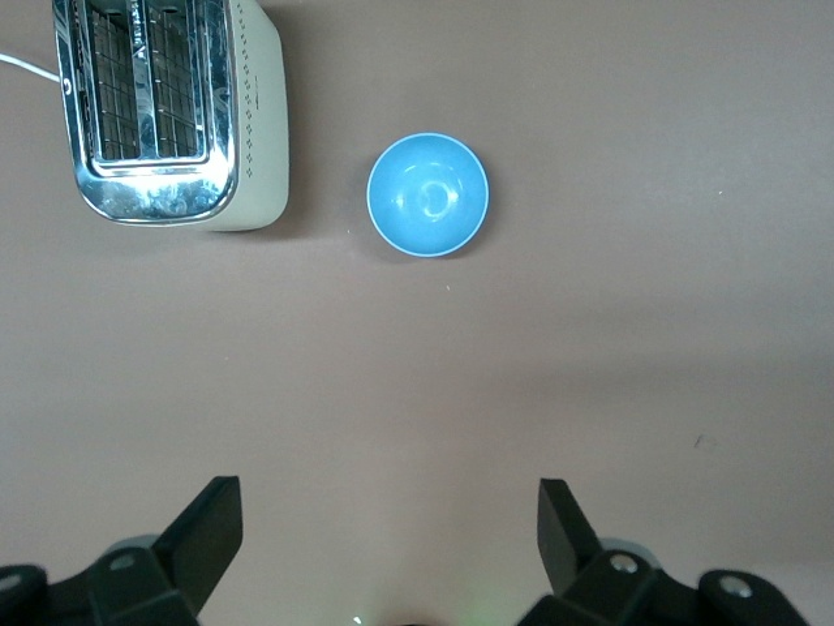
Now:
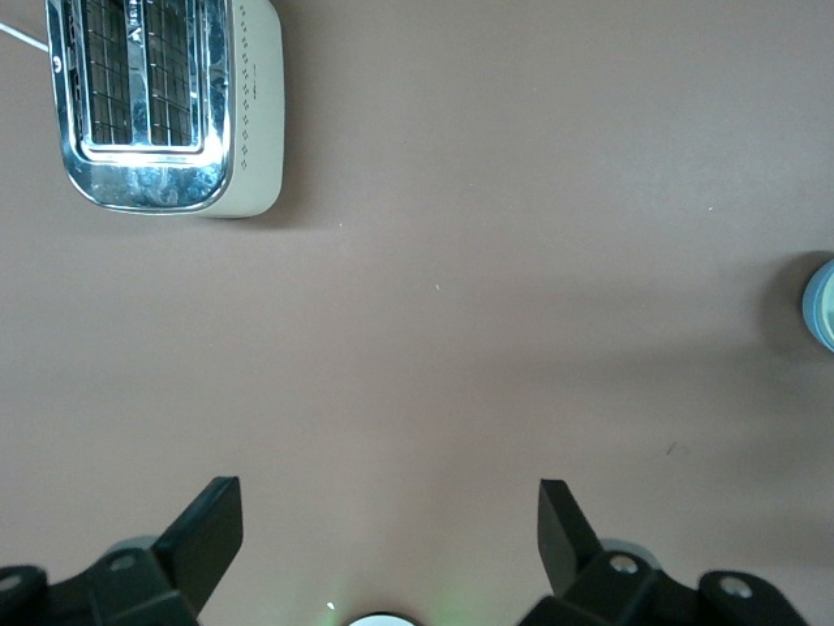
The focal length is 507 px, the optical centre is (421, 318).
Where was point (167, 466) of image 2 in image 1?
[187, 481]
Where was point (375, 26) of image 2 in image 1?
[373, 35]
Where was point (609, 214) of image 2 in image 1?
[617, 205]
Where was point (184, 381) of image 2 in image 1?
[201, 395]
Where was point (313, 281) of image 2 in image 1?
[324, 288]
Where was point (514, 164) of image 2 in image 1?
[517, 161]
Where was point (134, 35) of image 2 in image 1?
[139, 53]
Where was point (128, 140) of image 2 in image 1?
[136, 155]
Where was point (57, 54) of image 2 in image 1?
[67, 76]
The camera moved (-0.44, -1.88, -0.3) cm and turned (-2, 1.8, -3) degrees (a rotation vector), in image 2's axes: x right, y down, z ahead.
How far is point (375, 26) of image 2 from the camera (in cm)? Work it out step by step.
In image 1: (373, 35)
Lens distortion: small
With the camera's turn undone = (373, 35) rotated by (2, -1.8, 3) degrees = (371, 8)
Parallax in y = 8 − 26 = -18 px
Pixels from centre = 8 − 318 = -310 px
Depth = (focal length × move down − pixels from centre × move ahead) / parallax = (507 × (-1.88) − (-310) × (-0.3)) / (-18) = (-953.16 − 93) / (-18) = -1046.16 / (-18) = 58.1 cm
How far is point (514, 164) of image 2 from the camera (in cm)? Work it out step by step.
In image 1: (517, 161)
Lens distortion: small
With the camera's turn undone = (517, 161) rotated by (2, -1.8, 3) degrees = (510, 147)
Parallax in y = 147 − 164 = -17 px
Pixels from centre = 147 − 318 = -171 px
Depth = (focal length × move down − pixels from centre × move ahead) / parallax = (507 × (-1.88) − (-171) × (-0.3)) / (-17) = (-953.16 − 51.3) / (-17) = -1004.46 / (-17) = 59.1 cm
